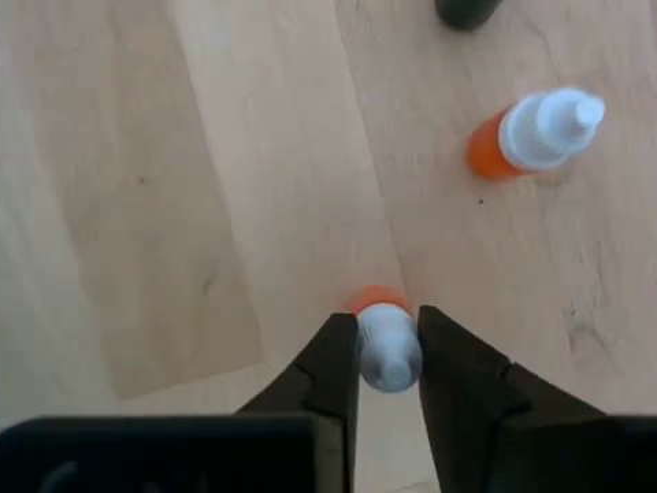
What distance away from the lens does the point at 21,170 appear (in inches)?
5.29

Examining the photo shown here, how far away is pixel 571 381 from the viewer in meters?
0.133

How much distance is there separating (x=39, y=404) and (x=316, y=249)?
9.6cm

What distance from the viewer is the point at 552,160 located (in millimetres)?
98

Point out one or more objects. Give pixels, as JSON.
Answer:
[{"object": "tiny orange food coloring bottle", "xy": [375, 301]}]

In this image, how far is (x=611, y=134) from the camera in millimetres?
131

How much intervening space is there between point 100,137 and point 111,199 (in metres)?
0.019

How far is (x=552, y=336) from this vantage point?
0.436 feet

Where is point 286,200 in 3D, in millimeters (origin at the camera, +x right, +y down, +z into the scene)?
(-12, -14, 133)

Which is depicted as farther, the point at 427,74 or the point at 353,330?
the point at 427,74

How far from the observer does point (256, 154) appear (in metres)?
0.133

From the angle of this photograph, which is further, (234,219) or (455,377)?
(234,219)

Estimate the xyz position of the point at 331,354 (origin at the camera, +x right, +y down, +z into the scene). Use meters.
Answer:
(0.001, 0.019, 0.078)

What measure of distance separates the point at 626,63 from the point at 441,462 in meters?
0.128

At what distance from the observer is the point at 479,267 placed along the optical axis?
13.3 cm

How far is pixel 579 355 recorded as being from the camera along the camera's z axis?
0.133m

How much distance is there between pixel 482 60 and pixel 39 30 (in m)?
0.132
